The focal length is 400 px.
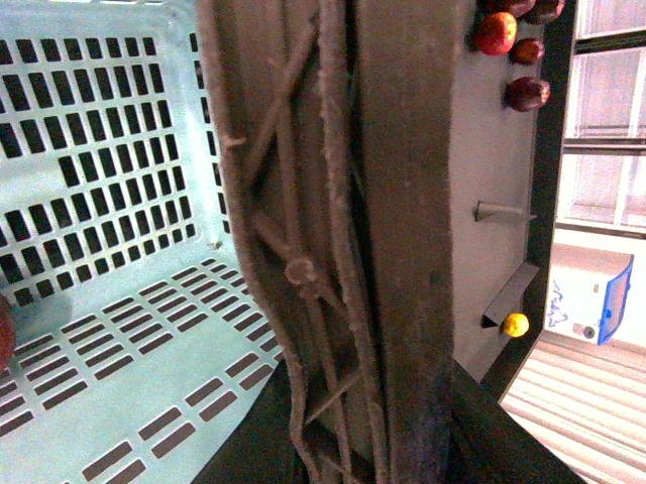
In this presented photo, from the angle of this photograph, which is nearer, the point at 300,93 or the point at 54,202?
the point at 300,93

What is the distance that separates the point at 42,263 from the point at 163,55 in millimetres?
179

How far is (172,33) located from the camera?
0.303m

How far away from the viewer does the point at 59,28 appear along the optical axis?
0.257 meters

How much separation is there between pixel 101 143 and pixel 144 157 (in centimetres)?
3.5

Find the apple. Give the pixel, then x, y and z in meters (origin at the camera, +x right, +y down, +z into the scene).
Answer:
(5, 334), at (-0.212, 0.058, 0.266)

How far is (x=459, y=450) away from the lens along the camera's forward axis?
68 mm

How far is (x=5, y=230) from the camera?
265 millimetres

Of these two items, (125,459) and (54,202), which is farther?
(54,202)

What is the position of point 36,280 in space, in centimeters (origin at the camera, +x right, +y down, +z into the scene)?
(-20.4, 2.4, 28.4)

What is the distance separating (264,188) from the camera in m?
0.072

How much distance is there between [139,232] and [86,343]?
0.095 metres

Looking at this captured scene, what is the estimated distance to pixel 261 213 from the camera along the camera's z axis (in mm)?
72

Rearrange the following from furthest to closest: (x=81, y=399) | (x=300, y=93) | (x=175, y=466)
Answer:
(x=81, y=399) → (x=175, y=466) → (x=300, y=93)

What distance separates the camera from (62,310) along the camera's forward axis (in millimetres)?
300

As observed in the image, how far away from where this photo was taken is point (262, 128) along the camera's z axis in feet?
0.223

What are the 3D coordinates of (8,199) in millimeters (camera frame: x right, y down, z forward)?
(-207, -31, 262)

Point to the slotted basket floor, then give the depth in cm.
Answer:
(111, 334), 29.5 cm

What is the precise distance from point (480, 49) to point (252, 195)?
851 mm
